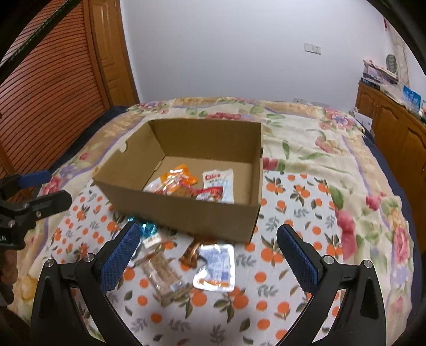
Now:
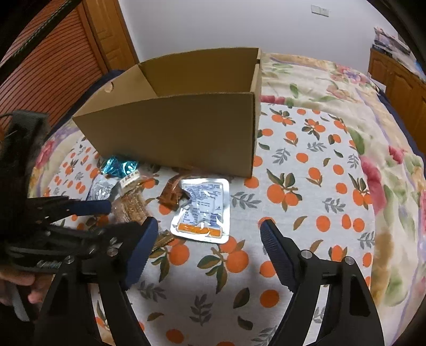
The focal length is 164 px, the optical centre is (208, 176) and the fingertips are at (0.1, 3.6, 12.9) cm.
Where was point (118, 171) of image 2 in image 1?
[140, 232]
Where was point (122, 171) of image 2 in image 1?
[143, 232]
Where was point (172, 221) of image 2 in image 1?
[194, 278]
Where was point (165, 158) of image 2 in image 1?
[181, 226]
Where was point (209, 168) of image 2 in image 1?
[217, 235]
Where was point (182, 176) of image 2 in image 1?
[198, 243]
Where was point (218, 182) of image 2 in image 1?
[225, 248]
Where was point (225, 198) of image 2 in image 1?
[231, 260]
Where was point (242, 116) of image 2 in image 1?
[248, 213]
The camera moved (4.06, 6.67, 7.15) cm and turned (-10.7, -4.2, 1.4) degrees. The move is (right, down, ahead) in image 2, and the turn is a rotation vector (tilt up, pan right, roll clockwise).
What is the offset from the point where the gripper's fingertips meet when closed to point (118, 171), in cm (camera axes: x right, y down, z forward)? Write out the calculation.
Same point in image 1: (140, 232)
Lens distortion: noticeable, but triangulation still works here
Corrected for the turn = (140, 232) rotated by (10.7, 4.2, -1.4) degrees = (157, 200)
Shift in x = 157 − 118 = 39 px
Pixels from centre = 157 − 208 = -51 px
Depth = (focal length × move right − pixels from centre × move ahead) / shift = (164 × 4.06 − (-51) × 7.15) / 39 = (665.84 − (-364.65)) / 39 = 1030.49 / 39 = 26.4 cm
Right of the camera ≈ -16.2 cm
Down from the camera ≈ -1.0 cm
Offset = (right, down, depth) − fingertips = (-16.2, -1.0, 26.4) − (0.1, 3.6, 12.9) = (-16.3, -4.6, 13.5) cm
Between the fingers? no
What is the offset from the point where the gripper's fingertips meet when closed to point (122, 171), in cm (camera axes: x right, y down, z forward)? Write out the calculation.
Same point in image 1: (143, 232)
Lens distortion: noticeable, but triangulation still works here
Corrected for the turn = (143, 232) rotated by (10.7, 4.2, -1.4) degrees = (160, 200)
Shift in x = 160 − 122 = 38 px
Pixels from centre = 160 − 208 = -48 px
Depth = (focal length × move right − pixels from centre × move ahead) / shift = (164 × 4.06 − (-48) × 7.15) / 38 = (665.84 − (-343.2)) / 38 = 1009.04 / 38 = 26.6 cm
Right of the camera ≈ -15.4 cm
Down from the camera ≈ -1.0 cm
Offset = (right, down, depth) − fingertips = (-15.4, -1.0, 26.6) − (0.1, 3.6, 12.9) = (-15.5, -4.6, 13.7) cm
Between the fingers? no
